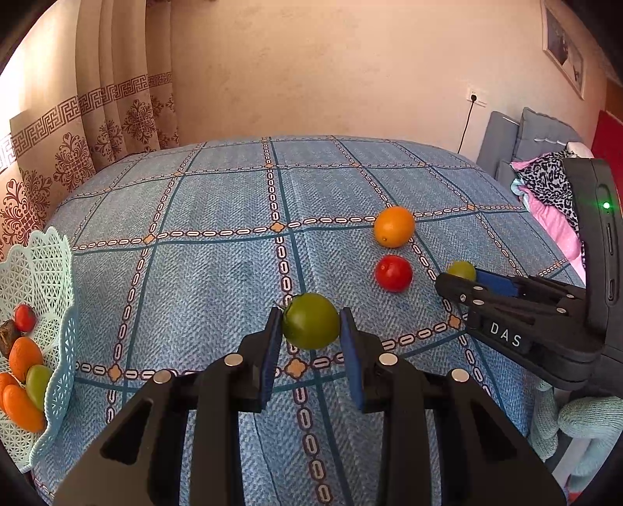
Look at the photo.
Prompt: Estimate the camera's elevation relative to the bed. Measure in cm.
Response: approximately 14.1 cm

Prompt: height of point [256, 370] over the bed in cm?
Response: approximately 5.7 cm

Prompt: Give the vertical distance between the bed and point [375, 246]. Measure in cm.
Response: approximately 0.0 cm

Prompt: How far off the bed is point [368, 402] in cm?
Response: approximately 6.5 cm

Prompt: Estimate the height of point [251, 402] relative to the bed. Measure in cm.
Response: approximately 6.0 cm

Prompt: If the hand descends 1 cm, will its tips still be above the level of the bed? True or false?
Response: true

